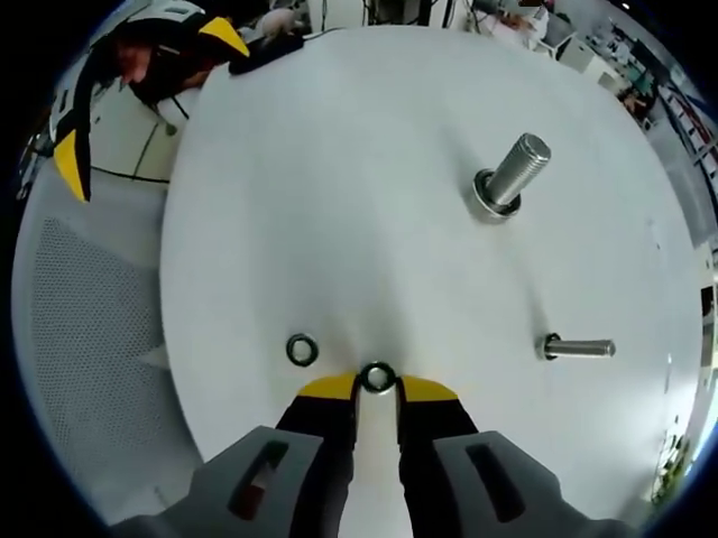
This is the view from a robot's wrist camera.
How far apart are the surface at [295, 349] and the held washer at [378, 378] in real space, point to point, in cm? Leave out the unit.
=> 4.8
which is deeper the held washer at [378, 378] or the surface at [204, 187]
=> surface at [204, 187]
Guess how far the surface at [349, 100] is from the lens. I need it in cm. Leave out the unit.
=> 16.8
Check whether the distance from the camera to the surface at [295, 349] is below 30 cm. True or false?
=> true
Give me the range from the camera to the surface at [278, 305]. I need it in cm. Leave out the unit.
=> 13.0
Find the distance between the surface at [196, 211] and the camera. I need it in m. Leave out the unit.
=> 0.146
